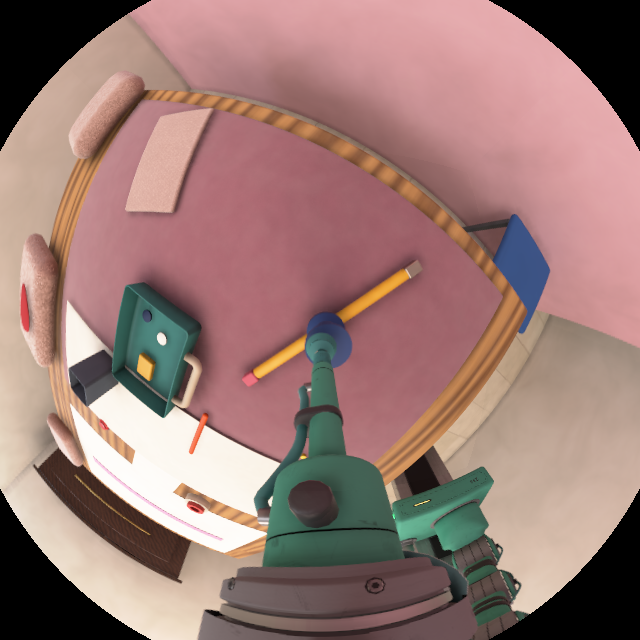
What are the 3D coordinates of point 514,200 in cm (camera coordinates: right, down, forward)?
(78.6, -48.3, 53.3)

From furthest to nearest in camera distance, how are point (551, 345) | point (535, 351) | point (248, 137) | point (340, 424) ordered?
point (535, 351) → point (551, 345) → point (248, 137) → point (340, 424)

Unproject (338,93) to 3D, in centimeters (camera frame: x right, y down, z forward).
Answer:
(7.8, -95.0, 55.6)

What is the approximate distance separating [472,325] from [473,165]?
723 mm

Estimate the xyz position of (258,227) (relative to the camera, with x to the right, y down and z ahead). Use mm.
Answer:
(-92, -139, 298)

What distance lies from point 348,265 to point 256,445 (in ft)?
1.309

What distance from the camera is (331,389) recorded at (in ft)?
0.443

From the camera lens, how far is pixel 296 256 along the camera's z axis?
310mm

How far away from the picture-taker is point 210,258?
1.007ft

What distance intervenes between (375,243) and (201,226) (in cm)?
27.7

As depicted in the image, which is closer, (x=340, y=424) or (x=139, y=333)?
(x=340, y=424)

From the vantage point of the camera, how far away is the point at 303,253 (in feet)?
1.016

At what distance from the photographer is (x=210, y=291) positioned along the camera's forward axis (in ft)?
1.049

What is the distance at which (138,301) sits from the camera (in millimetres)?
315

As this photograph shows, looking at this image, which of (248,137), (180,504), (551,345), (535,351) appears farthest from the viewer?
(535,351)

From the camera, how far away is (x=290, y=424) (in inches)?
15.05

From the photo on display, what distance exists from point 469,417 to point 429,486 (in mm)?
982

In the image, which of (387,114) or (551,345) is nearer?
(387,114)

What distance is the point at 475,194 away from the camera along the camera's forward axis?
2.291ft

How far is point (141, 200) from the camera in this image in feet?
0.859

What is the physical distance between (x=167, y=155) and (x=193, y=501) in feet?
3.053

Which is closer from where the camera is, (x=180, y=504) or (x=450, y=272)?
(x=450, y=272)

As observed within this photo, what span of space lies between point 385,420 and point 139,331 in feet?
1.714
